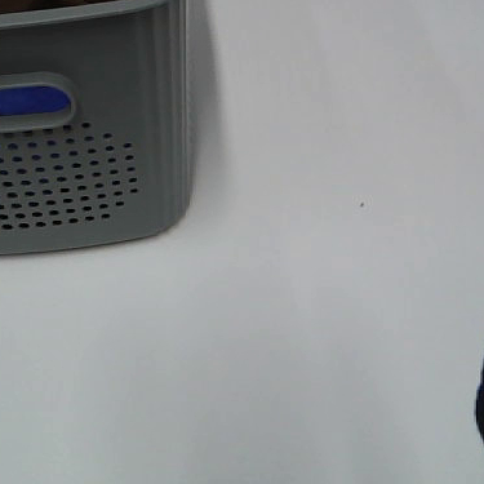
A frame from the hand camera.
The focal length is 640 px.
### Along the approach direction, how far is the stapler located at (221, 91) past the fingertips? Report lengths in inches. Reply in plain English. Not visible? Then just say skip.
skip

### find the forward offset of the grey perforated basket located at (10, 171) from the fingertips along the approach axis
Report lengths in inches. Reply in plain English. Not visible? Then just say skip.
The forward offset of the grey perforated basket located at (10, 171) from the gripper's fingertips along the approach axis is 10.0 inches.

